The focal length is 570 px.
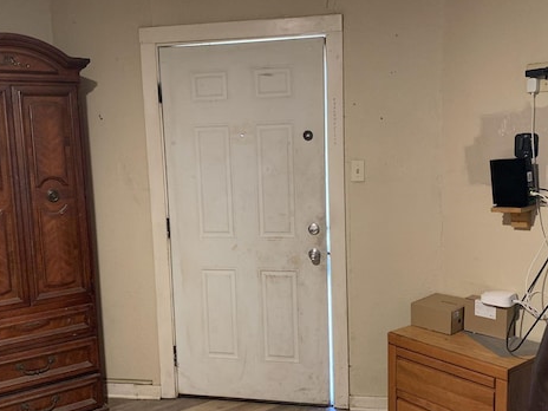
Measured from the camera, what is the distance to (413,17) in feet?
9.42

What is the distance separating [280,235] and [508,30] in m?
1.47

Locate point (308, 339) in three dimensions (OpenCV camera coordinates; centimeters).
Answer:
(19, 73, 311)

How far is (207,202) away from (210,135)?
370 mm

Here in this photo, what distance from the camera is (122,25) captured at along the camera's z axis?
3.05 meters

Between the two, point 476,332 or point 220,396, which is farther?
point 220,396

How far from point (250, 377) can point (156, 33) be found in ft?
6.44

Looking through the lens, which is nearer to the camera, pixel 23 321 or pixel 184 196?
pixel 23 321

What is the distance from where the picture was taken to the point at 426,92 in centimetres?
291

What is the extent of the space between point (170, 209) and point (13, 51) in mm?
1131

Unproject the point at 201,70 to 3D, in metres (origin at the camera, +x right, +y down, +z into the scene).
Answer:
(-0.39, -0.73, 3.04)

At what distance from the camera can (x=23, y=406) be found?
8.83 feet

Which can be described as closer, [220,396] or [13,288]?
[13,288]

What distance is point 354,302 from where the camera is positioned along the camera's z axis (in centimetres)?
306

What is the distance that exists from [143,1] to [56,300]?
1.63 m

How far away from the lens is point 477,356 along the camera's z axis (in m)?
2.41

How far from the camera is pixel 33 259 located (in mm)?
2677

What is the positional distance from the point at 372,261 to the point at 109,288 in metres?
1.50

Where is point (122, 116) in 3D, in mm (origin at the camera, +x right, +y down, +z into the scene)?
(-840, -493, 3110)

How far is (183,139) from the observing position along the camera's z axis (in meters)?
3.10

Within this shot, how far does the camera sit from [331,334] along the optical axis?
3.10 meters
